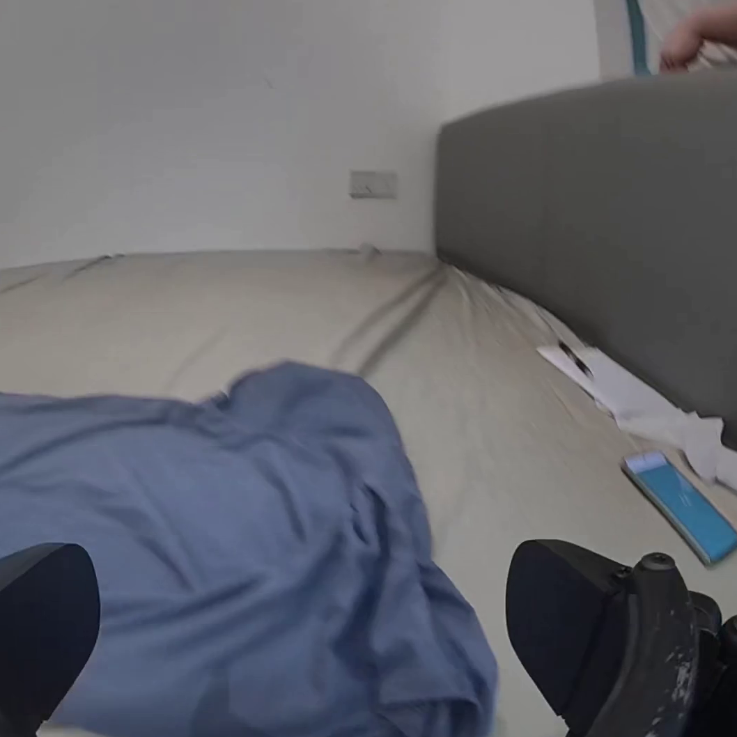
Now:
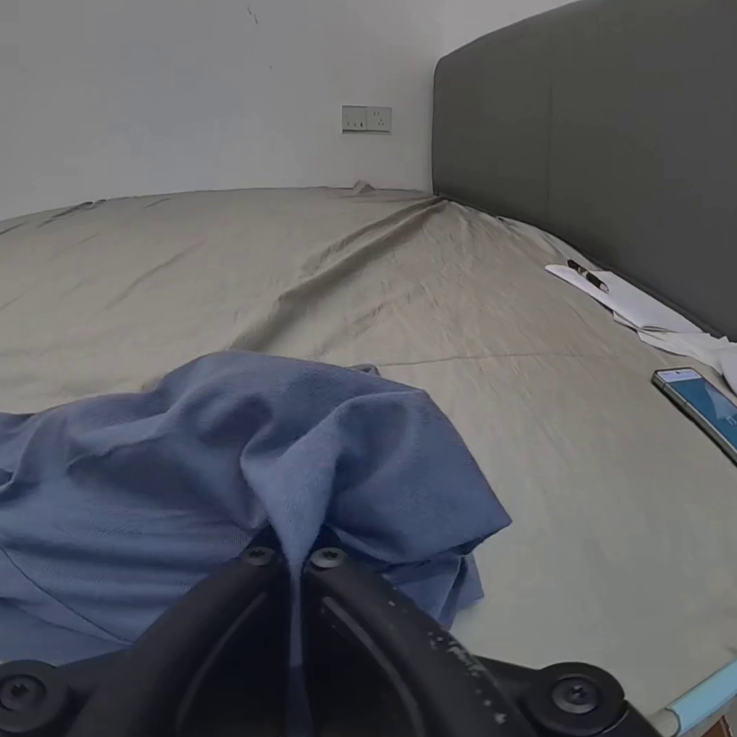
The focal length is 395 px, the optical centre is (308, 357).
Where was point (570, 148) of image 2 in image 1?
[566, 232]
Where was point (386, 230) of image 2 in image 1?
[397, 313]
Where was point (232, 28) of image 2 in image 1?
[246, 91]
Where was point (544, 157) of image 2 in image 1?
[541, 237]
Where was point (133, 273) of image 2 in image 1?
[173, 359]
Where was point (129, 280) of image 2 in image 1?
[172, 368]
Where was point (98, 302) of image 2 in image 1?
[148, 392]
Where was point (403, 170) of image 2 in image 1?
[408, 233]
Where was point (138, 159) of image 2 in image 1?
[154, 217]
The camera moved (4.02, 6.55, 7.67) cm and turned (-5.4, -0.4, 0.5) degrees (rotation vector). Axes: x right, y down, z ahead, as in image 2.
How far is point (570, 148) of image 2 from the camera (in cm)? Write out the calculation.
In image 1: (566, 232)
Lens distortion: too large to triangulate
Depth ≈ 55.1 cm
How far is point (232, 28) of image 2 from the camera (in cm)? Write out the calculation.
In image 1: (246, 91)
Lens distortion: too large to triangulate
Depth ≈ 102.6 cm
